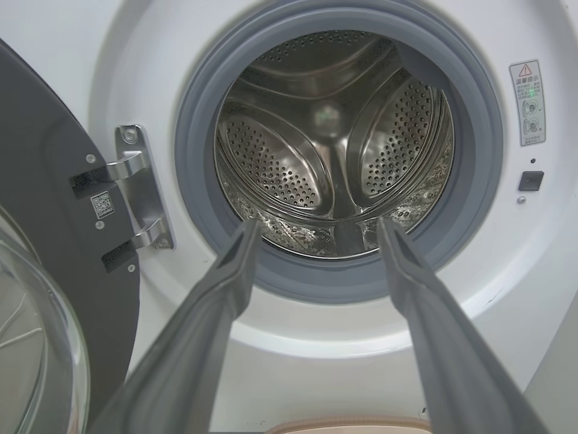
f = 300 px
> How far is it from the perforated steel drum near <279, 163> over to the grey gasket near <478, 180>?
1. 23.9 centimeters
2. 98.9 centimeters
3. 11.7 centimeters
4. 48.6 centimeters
4.
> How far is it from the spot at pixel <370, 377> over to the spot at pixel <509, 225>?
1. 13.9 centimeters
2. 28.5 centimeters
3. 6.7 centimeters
2.
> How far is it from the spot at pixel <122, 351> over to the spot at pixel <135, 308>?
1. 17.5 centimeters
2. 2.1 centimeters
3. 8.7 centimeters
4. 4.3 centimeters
4.
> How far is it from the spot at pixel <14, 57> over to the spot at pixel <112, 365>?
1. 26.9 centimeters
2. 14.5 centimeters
1.
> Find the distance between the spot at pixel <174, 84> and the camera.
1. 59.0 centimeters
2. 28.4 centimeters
2.
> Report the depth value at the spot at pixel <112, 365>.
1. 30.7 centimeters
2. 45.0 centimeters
1.
